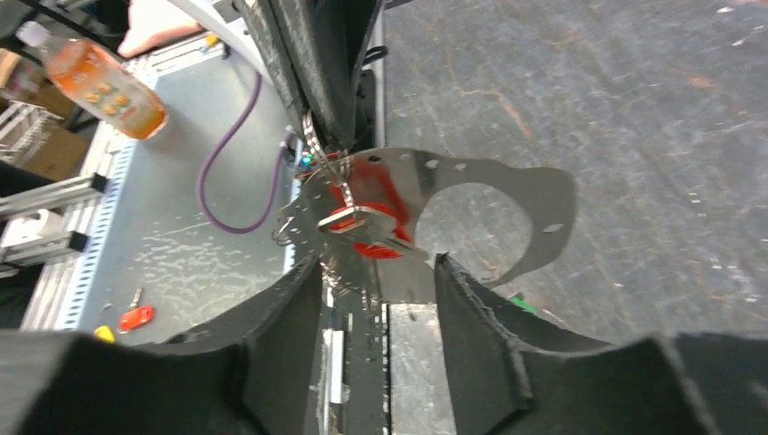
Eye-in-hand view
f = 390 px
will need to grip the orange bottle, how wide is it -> 3.3 inches
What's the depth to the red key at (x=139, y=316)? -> 19.9 inches
